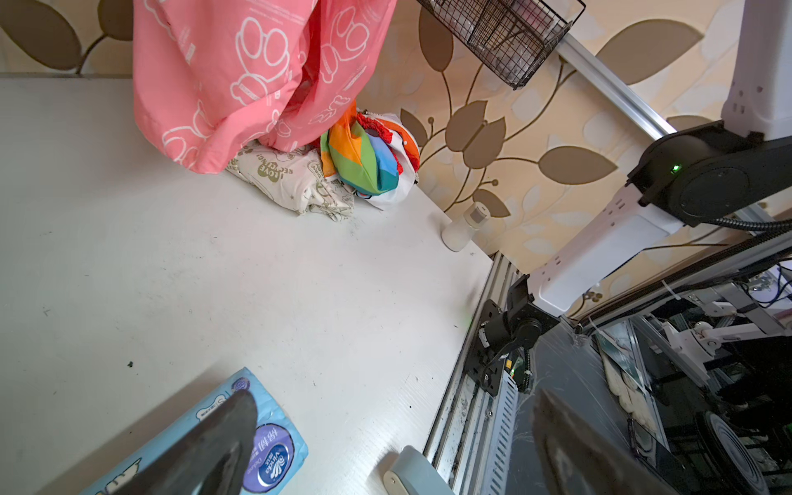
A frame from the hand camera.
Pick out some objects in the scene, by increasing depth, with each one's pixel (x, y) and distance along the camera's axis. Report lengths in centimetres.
blue tissue pack: [279, 451]; 23.5 cm
pink apron: [211, 78]; 23.6 cm
grey plastic object: [499, 460]; 40.6 cm
beige printed cloth bag: [295, 180]; 43.6 cm
rainbow fabric bag: [347, 150]; 46.4 cm
white plastic bottle: [461, 231]; 62.7 cm

